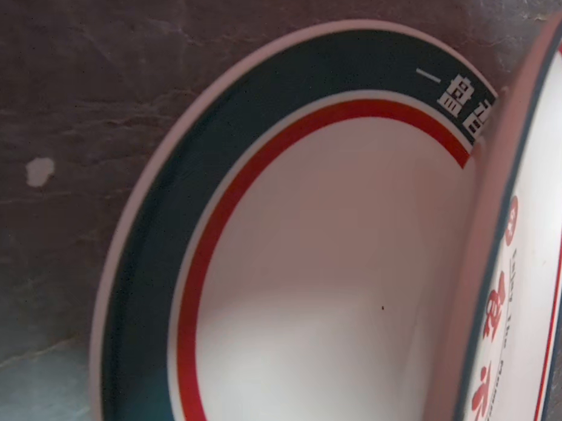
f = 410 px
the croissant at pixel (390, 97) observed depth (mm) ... not found
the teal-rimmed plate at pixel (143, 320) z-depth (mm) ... 123
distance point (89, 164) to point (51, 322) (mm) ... 41
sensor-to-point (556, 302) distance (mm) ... 181
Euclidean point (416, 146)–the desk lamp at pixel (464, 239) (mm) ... desk lamp not found
